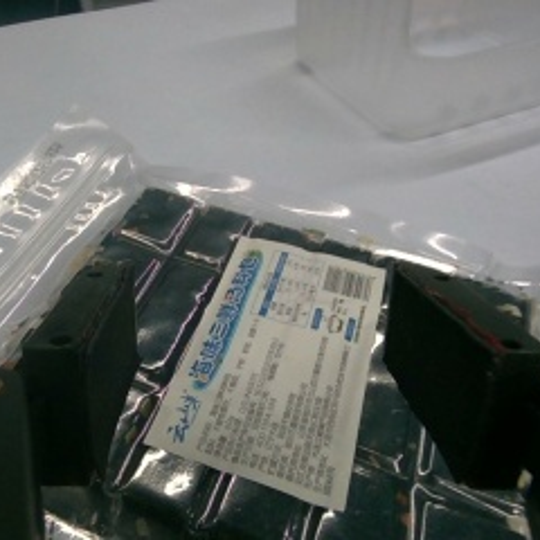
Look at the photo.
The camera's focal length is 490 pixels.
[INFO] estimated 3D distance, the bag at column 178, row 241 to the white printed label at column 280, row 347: 6.7 cm
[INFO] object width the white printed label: 6.1 cm
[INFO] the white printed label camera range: 17.1 cm
